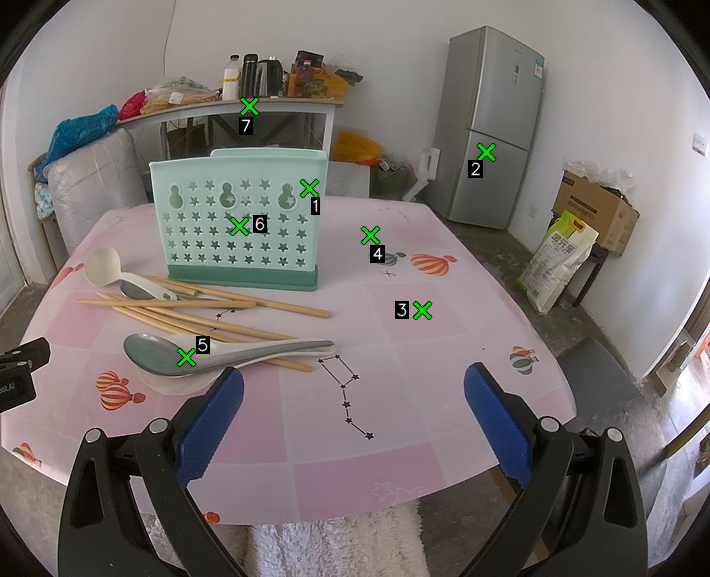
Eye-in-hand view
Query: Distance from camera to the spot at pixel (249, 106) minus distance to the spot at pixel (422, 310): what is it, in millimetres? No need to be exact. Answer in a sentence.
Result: The spot at pixel (249, 106) sits deeper in the scene than the spot at pixel (422, 310), by 538 millimeters.
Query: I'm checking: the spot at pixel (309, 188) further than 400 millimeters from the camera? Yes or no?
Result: No.
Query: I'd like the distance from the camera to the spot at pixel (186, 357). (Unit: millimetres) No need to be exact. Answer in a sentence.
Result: The z-distance from the camera to the spot at pixel (186, 357) is 198 millimeters.
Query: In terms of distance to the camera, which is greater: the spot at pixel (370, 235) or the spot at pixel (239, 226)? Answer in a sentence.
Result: Ranking the spot at pixel (370, 235) and the spot at pixel (239, 226) by depth, the farther comes out as the spot at pixel (370, 235).
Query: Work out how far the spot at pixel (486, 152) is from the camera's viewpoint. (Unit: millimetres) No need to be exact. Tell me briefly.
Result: The spot at pixel (486, 152) sits 1621 millimeters from the camera.
